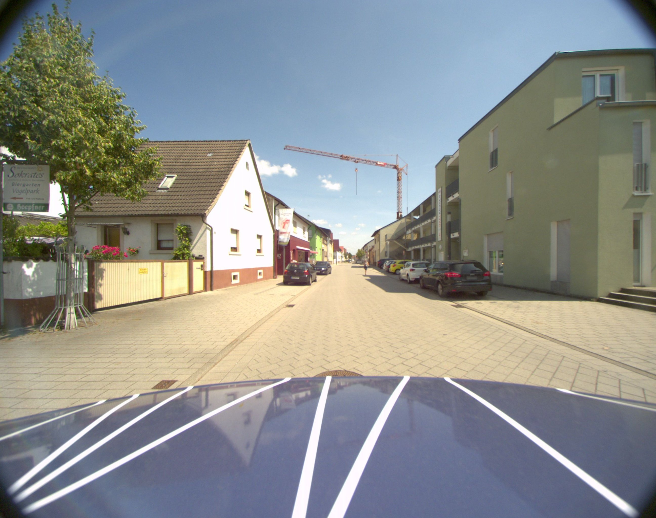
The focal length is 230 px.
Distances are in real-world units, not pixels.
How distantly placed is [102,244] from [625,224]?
797 inches

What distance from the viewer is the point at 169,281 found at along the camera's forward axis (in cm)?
876

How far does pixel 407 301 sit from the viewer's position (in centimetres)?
924

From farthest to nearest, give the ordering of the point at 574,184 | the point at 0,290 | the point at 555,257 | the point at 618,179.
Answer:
1. the point at 555,257
2. the point at 574,184
3. the point at 618,179
4. the point at 0,290

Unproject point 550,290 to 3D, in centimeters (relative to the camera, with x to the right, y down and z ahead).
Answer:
(878, 117, 916)

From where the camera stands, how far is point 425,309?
7.81 meters

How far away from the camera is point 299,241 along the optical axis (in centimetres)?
2605

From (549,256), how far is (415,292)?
544cm

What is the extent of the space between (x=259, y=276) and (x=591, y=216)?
629 inches

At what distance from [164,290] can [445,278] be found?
10720 millimetres

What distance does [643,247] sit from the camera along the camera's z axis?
24.2 feet

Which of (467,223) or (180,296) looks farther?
(467,223)

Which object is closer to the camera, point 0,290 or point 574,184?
point 0,290

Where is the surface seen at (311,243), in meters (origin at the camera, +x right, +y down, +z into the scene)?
(-3.00, -2.99, 38.97)

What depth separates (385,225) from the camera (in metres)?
43.8

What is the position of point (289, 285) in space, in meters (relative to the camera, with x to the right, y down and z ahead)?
(-2.55, 1.56, 14.84)

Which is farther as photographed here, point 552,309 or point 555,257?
point 555,257

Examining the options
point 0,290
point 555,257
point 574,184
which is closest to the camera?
point 0,290

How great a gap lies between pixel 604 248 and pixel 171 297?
15.0 m

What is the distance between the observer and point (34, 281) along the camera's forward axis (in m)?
5.21

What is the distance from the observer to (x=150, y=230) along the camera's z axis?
10.5 m

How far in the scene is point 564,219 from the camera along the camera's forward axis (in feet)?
28.0

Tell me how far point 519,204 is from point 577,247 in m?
3.54
